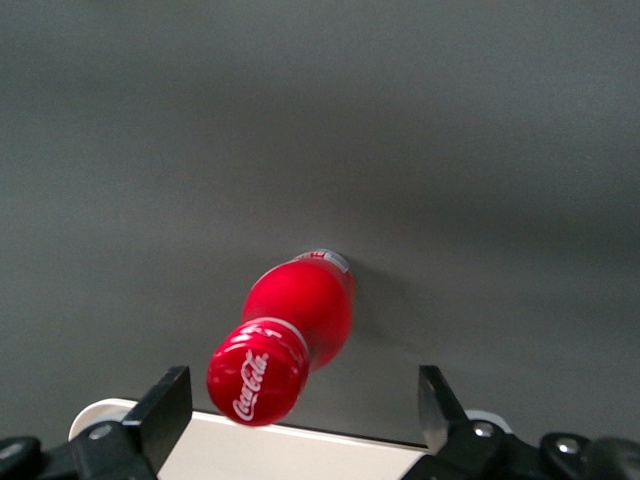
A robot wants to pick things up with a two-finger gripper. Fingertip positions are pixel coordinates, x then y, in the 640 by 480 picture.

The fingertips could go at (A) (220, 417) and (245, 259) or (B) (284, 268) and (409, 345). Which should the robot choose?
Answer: A

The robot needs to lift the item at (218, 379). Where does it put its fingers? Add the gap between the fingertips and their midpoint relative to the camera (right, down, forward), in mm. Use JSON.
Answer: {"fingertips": [[219, 297], [344, 368]], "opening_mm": 51, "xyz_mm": [-15, 32, 136]}

